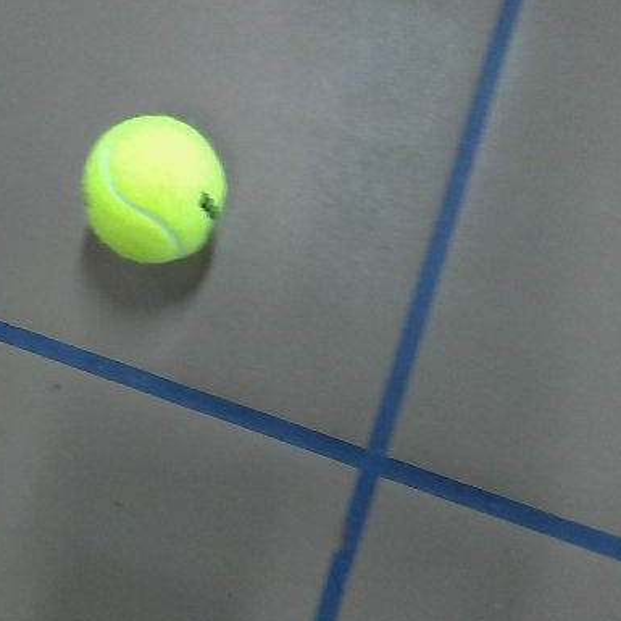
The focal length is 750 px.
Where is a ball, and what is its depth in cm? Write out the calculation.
Location: (154, 173)
Endpoints: (154, 115), (154, 262)
Span in pixels = 262 - 115 = 147 px
True span ≈ 6.6 cm
Distance = focal length × true span / span in pixels = 750 × 6.6 / 147 = 33.7 cm
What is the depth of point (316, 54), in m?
0.397
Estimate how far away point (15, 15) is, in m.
0.411
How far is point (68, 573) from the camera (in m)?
0.354
